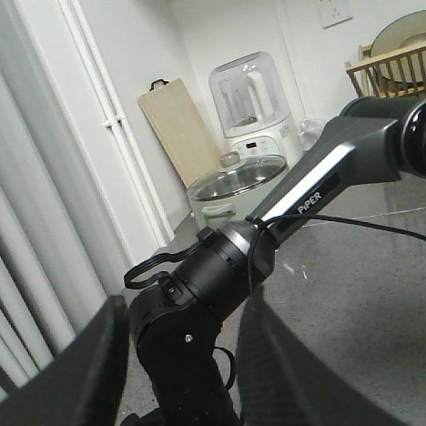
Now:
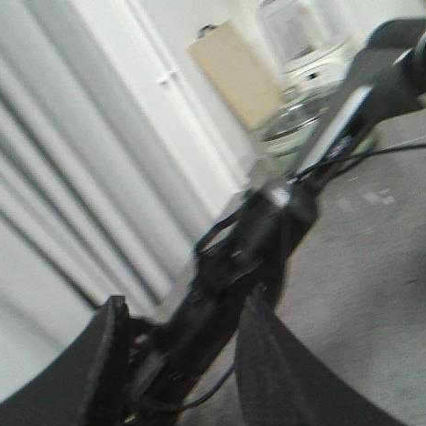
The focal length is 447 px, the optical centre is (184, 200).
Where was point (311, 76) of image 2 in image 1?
[249, 146]
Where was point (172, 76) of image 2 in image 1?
[117, 121]
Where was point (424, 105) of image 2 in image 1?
moved
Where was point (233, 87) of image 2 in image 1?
[175, 143]
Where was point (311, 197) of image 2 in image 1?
moved
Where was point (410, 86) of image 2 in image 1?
moved
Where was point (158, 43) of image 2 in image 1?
[109, 88]
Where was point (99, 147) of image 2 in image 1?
[30, 182]
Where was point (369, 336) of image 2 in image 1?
hidden
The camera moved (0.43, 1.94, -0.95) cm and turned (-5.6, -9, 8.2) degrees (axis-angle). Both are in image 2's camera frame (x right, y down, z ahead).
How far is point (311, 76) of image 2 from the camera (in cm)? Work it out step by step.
In image 1: (249, 146)
Lens distortion: small
Without the rotation = (249, 146) rotated by (5.6, 9, -8.2) degrees = (312, 84)
Disparity in y = 84 − 76 = 8 px, too small to triangulate
Estimated depth ≈ 122.1 cm
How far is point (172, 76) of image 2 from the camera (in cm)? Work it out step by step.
In image 1: (117, 121)
Lens distortion: small
Without the rotation = (117, 121) rotated by (5.6, 9, -8.2) degrees = (173, 82)
Disparity in y = 82 − 76 = 6 px, too small to triangulate
Estimated depth ≈ 110.8 cm
